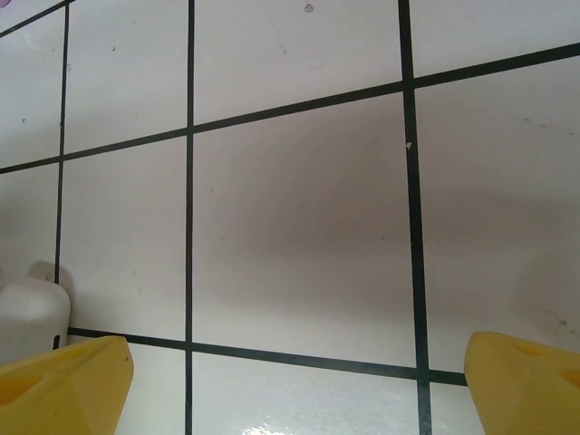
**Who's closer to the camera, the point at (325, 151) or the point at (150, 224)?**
the point at (325, 151)

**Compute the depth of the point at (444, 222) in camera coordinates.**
11.9 centimetres

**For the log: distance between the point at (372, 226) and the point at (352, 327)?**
3.7 centimetres

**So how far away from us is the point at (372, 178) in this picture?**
13.0 centimetres

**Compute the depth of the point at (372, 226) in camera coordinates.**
12.9 centimetres

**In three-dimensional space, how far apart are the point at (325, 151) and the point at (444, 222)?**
5.1 centimetres

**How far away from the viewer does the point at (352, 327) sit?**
12.9 centimetres

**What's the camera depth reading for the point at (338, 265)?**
13.4 centimetres

